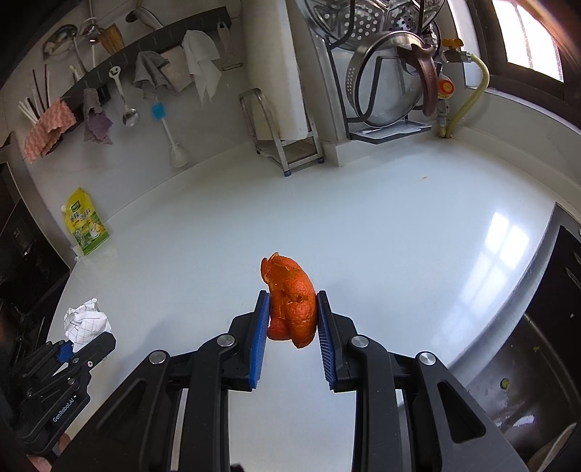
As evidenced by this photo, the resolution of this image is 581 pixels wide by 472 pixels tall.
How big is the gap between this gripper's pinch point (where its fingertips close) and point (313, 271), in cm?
8.6

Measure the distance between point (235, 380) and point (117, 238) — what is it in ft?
1.870

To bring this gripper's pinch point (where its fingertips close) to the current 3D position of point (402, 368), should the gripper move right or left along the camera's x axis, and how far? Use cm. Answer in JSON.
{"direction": "right", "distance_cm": 4.0}

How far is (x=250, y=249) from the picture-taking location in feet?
0.855

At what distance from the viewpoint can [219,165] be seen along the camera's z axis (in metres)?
0.528

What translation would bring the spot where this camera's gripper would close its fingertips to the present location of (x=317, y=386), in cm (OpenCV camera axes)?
(1.7, 6.0, 0.4)

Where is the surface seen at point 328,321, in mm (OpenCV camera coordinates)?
(16, 31, 90)

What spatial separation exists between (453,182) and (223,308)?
13.67 inches

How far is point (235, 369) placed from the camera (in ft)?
0.218

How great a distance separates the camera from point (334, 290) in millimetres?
191

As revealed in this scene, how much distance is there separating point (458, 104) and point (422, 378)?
0.525 meters

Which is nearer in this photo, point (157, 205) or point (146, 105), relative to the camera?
point (146, 105)

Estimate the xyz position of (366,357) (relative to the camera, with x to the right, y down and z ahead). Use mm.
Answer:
(26, 38, 68)

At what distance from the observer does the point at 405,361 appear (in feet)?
0.227

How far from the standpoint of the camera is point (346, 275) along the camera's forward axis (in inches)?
7.80

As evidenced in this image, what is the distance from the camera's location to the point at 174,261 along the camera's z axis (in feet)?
0.947

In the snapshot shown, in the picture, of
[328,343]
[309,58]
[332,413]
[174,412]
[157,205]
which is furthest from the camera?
[157,205]

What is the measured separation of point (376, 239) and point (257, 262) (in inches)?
5.11

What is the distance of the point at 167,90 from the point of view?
1.206ft

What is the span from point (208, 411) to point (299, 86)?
0.322m

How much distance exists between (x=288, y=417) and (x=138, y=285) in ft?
0.913

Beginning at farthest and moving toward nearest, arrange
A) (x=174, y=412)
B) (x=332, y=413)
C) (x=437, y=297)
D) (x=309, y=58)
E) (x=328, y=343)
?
(x=309, y=58), (x=437, y=297), (x=332, y=413), (x=328, y=343), (x=174, y=412)

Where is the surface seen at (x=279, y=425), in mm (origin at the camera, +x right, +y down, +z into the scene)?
(-8, 121, 117)

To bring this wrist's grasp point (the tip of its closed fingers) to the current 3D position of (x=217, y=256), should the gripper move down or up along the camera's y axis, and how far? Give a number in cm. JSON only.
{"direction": "up", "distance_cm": 2.6}

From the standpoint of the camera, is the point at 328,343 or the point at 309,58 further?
the point at 309,58

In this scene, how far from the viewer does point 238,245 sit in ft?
0.899

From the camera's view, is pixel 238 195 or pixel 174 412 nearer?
pixel 174 412
